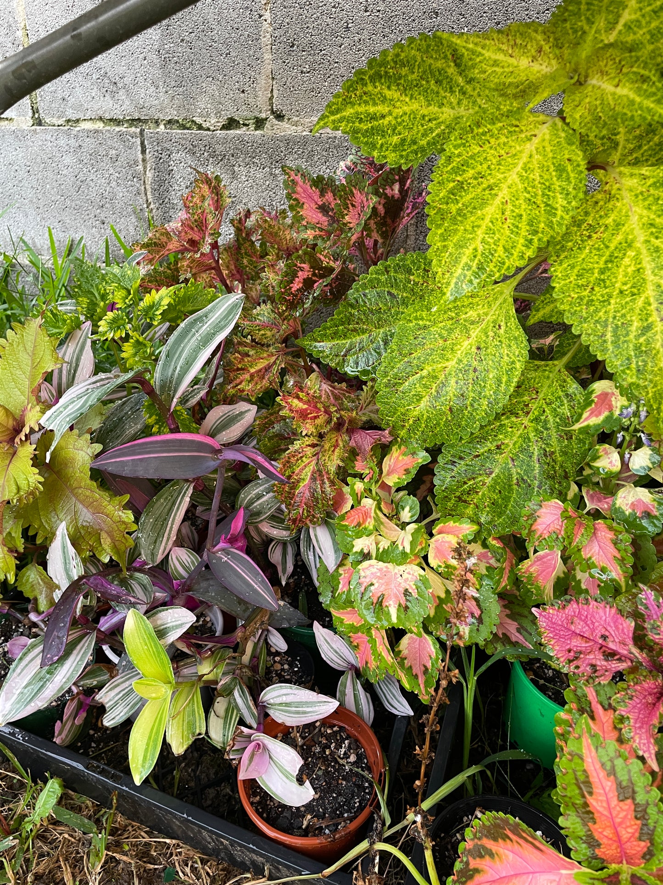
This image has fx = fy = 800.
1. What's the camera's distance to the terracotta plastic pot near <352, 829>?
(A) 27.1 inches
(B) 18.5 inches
(A)
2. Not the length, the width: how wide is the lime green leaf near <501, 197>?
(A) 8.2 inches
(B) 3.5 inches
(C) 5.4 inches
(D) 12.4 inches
(B)
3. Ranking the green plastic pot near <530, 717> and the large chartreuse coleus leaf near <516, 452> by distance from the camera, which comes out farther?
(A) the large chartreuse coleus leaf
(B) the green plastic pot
(B)
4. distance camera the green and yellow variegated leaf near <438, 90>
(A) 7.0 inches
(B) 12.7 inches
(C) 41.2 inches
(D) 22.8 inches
(D)
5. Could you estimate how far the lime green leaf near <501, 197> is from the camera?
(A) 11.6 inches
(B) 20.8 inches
(B)
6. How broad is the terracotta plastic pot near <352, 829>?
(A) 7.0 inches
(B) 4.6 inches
(B)
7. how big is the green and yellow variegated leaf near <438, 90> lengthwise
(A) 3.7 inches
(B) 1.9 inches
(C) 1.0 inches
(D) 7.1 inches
(D)
